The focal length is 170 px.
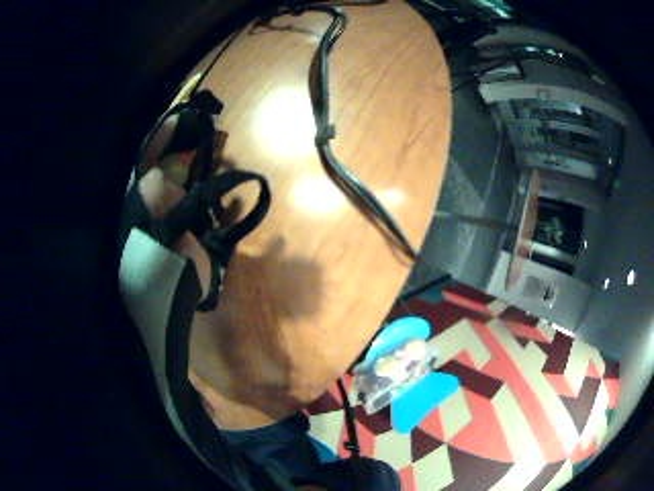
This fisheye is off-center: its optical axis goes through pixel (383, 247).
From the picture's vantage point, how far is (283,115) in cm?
7.8
